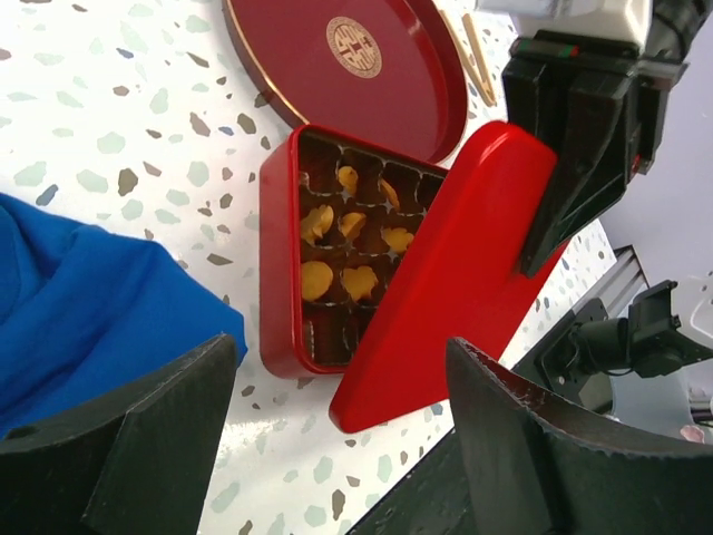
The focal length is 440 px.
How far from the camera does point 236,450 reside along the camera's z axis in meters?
0.290

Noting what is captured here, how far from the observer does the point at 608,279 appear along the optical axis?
27.00 inches

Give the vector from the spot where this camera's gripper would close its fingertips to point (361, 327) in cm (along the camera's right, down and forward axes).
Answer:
(0.7, 1.7, 17.5)

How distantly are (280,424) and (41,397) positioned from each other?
6.20 inches

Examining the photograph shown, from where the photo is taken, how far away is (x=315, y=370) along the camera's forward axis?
27.8 centimetres

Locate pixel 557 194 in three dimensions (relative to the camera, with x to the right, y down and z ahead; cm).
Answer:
(10.8, -4.2, 24.0)

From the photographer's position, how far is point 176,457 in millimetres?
98

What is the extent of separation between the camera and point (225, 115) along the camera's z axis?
0.348m

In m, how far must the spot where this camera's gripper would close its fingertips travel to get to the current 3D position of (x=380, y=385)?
0.096

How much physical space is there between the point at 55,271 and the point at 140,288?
3.9 cm

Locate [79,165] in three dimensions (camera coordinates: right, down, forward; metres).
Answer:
(-0.182, -0.068, 0.275)

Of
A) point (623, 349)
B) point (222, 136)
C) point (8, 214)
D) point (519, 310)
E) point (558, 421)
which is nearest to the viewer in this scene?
point (558, 421)

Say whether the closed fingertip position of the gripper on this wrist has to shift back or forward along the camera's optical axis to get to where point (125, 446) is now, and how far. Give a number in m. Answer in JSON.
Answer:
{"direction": "back", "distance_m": 0.072}

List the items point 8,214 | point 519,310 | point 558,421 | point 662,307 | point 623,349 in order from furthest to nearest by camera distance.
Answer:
point 623,349 → point 662,307 → point 519,310 → point 8,214 → point 558,421

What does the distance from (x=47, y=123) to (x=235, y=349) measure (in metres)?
0.232

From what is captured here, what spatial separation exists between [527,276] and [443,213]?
104 mm

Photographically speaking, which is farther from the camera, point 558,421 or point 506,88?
point 506,88

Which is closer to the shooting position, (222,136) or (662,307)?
(222,136)

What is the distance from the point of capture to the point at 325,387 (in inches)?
13.46

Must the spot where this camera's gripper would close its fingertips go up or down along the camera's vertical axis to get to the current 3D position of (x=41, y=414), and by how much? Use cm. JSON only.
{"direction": "down", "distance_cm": 3.6}

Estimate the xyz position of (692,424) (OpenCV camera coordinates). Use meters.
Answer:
(0.554, 0.258, 0.724)

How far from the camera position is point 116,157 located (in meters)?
0.289

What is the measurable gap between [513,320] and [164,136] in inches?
11.21

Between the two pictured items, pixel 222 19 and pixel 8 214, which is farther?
pixel 222 19

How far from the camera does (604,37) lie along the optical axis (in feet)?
0.647

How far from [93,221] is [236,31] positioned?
189 mm

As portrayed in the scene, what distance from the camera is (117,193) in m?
0.284
